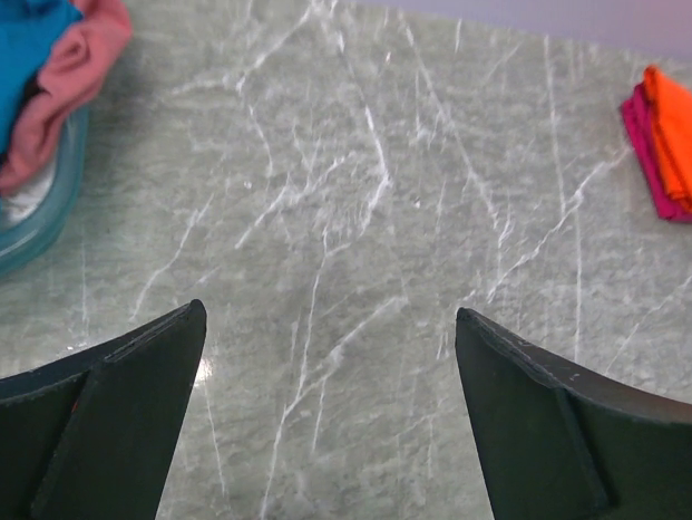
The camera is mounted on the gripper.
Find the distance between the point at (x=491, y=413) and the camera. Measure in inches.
roughly 4.4 in
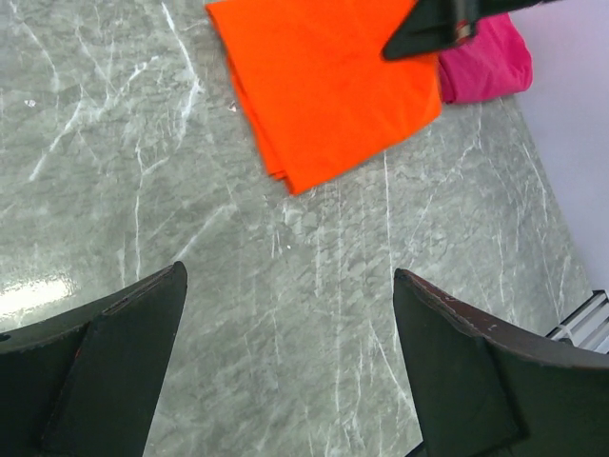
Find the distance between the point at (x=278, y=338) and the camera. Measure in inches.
roughly 14.2 in
